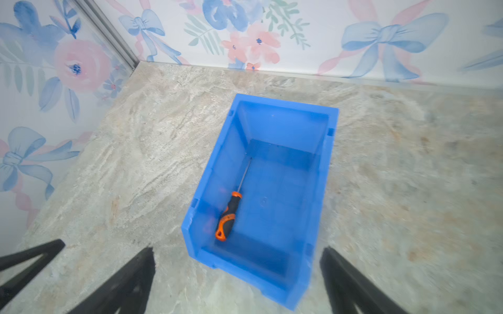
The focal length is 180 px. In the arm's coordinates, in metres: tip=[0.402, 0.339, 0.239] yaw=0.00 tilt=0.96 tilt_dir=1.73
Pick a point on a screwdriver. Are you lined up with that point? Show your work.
Screwdriver: pixel (228, 217)
Going straight down, the gripper lands at: (267, 253)
Error right in the image ≈ -0.063 m
Error up in the image ≈ 0.053 m
Image right, in the arm's axes = (cos(yaw), sin(yaw)) = (cos(0.00), sin(0.00)) = (1.000, 0.000)
Image up, in the arm's axes = (-sin(yaw), cos(yaw)) = (0.000, 1.000)
Move = error right · image right + error up · image up = -0.063 · (1.000, 0.000) + 0.053 · (0.000, 1.000) = (-0.063, 0.053) m
Target = tip + move = (0.402, 0.339) + (-0.063, 0.053) = (0.339, 0.392) m
Distance to move = √((-0.063)² + 0.053²) = 0.082 m
Lined up (within 0.02 m)? 0.082 ≥ 0.02, so no
